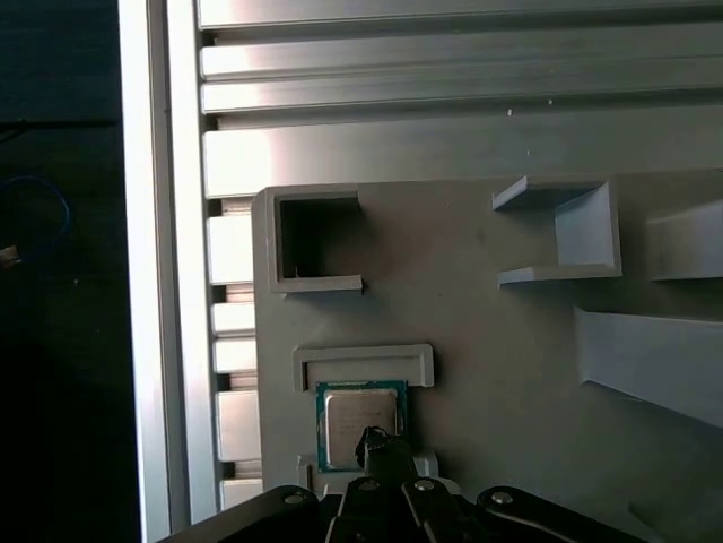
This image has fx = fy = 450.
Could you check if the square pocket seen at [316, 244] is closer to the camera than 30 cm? yes
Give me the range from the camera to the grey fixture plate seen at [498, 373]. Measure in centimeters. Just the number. 19.7
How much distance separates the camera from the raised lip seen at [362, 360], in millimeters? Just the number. 188
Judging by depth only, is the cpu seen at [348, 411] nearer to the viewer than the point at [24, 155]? yes
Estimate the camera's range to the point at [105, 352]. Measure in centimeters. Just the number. 106.0
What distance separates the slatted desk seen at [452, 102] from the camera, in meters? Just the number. 0.208
